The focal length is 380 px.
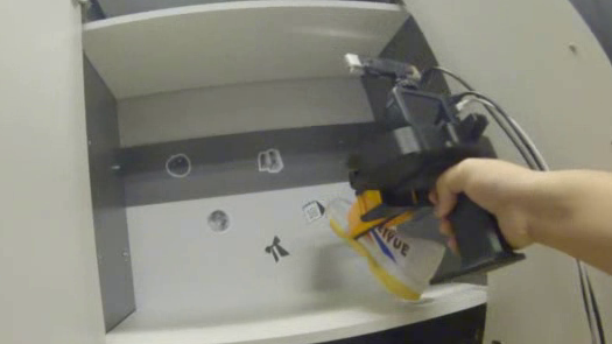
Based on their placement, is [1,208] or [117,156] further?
[117,156]

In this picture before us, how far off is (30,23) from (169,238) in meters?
0.439

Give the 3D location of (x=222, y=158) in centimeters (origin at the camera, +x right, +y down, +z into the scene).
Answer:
(-14.4, -2.8, 63.3)

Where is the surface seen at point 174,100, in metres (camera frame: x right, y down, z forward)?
(-0.227, -0.149, 0.629)

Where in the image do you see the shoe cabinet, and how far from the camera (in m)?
(261,140), 0.662 m

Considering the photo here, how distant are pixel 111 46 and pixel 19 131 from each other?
32.6 centimetres

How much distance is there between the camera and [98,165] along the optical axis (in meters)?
0.434

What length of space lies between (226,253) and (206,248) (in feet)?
0.114

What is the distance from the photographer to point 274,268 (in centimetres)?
62.0

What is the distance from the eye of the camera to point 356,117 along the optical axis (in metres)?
0.734

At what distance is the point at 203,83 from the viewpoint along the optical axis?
2.174ft

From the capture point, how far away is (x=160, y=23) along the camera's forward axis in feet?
1.508

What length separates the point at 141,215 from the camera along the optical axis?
56.5 cm

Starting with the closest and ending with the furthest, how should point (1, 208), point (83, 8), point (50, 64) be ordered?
point (1, 208) → point (50, 64) → point (83, 8)

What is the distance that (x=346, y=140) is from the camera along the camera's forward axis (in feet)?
2.345

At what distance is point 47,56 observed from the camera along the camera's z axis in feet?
0.914

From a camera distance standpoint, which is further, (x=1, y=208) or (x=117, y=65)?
(x=117, y=65)

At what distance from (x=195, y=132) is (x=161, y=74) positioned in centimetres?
13.1
